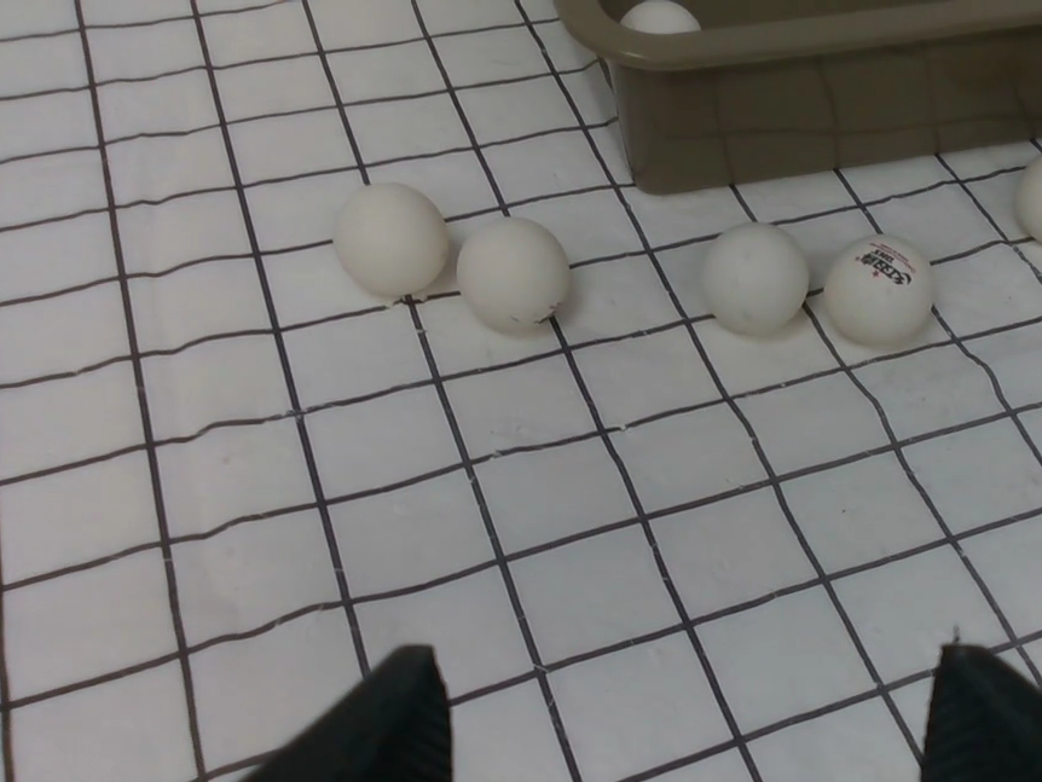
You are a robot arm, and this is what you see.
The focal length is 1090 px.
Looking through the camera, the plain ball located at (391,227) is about 39 centimeters away.
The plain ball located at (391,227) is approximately 4 centimeters in width.
